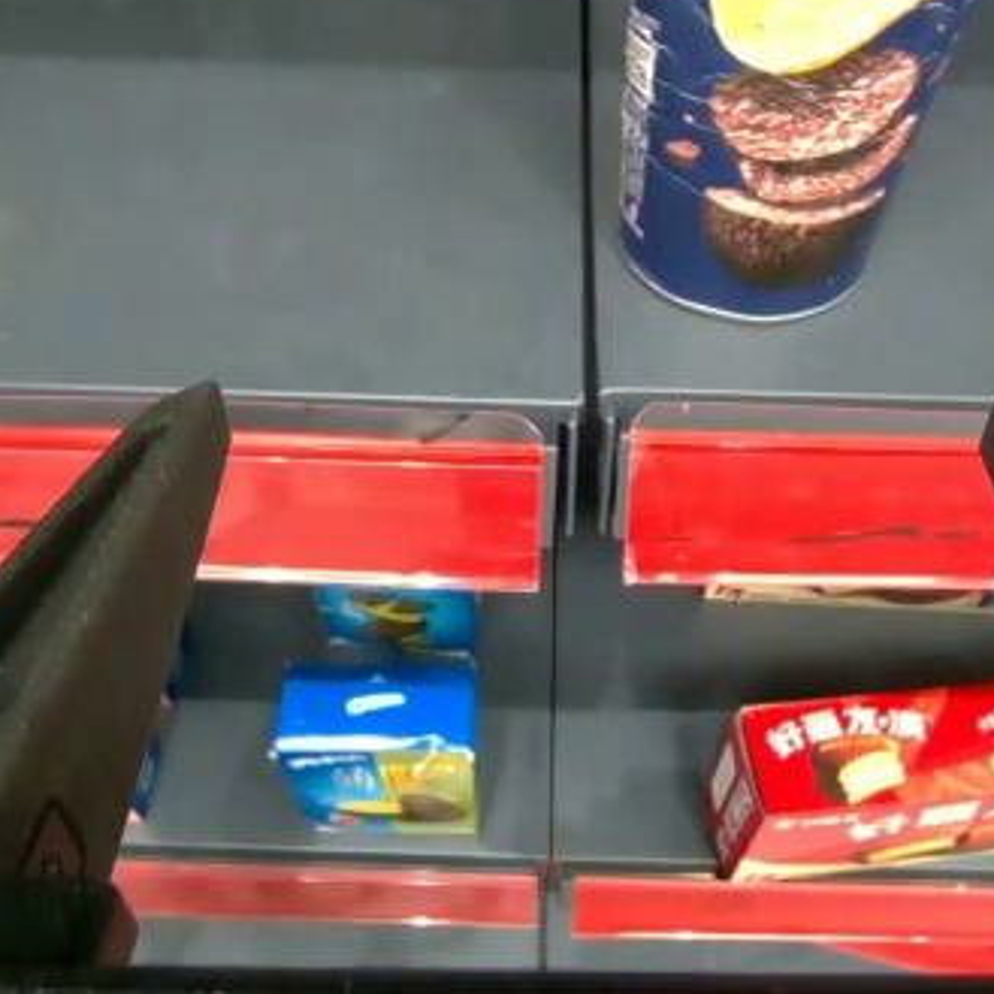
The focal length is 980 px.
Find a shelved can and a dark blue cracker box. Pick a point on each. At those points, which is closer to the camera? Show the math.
Shelved can: at (799, 1), depth ~ 19.8 cm
Dark blue cracker box: at (376, 735), depth ~ 47.5 cm
Depths: 19.8 < 47.5
Answer: shelved can
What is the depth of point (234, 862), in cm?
54.8
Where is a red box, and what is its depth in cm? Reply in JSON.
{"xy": [898, 777], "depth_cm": 49.4}
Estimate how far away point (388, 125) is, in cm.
30.4
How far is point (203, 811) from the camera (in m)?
0.560
